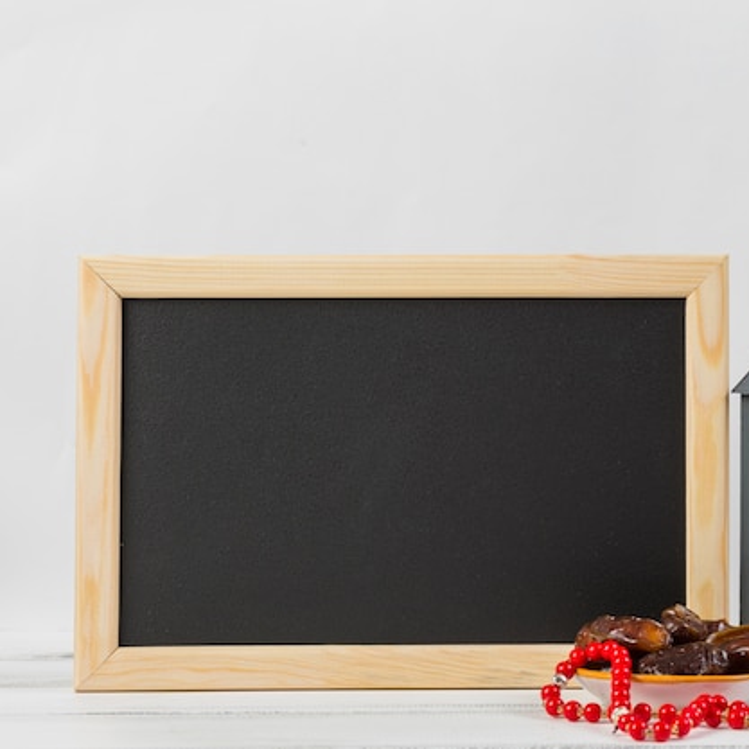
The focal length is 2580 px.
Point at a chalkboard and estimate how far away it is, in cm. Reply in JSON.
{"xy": [388, 462], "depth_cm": 118.0}
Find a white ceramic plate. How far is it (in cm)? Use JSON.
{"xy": [687, 687], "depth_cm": 107.6}
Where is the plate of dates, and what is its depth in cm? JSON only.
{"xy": [687, 658], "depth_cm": 107.9}
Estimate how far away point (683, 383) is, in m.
1.180
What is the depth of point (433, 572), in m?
1.179
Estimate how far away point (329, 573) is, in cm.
117.9
